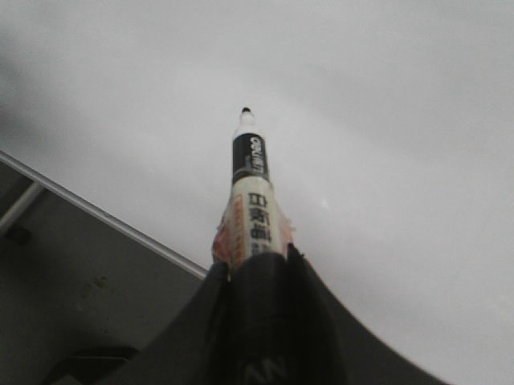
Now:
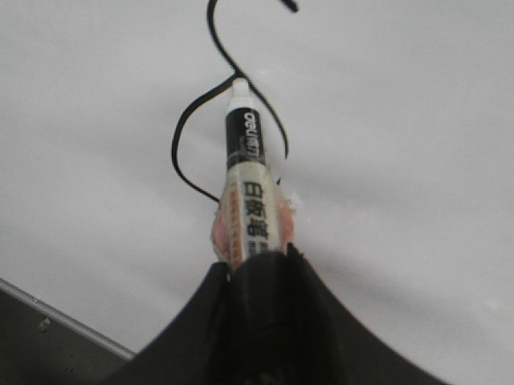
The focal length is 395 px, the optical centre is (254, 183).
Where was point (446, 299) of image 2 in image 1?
[418, 173]
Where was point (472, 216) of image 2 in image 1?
[431, 100]
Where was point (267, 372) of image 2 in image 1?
on the gripper
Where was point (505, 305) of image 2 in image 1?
[458, 172]
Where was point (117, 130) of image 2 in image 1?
[196, 58]
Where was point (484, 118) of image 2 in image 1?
[433, 27]
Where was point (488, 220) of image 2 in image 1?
[441, 103]
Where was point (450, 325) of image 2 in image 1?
[422, 196]
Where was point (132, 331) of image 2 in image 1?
[186, 239]
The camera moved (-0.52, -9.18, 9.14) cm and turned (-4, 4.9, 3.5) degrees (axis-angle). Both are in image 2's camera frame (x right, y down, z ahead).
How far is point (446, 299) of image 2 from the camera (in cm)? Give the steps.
In image 1: (418, 173)
Lens distortion: small
Corrected for the turn = (418, 173) rotated by (4, -4.9, -3.5) degrees = (379, 137)
Disparity in y = 137 − 299 = -162 px
Pixels from centre = 137 − 183 = -46 px
Depth = (focal length × move down − pixels from centre × move ahead) ÷ disparity = (395 × (-9.18) − (-46) × 9.14) ÷ (-162) = (-3626.1 − (-420.44)) ÷ (-162) = -3205.66 ÷ (-162) = 19.8 cm
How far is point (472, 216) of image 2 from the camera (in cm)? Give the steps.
In image 1: (431, 100)
Lens distortion: small
Corrected for the turn = (431, 100) rotated by (4, -4.9, -3.5) degrees = (389, 64)
Disparity in y = 64 − 216 = -152 px
Pixels from centre = 64 − 183 = -119 px
Depth = (focal length × move down − pixels from centre × move ahead) ÷ disparity = (395 × (-9.18) − (-119) × 9.14) ÷ (-152) = (-3626.1 − (-1087.66)) ÷ (-152) = -2538.44 ÷ (-152) = 16.7 cm
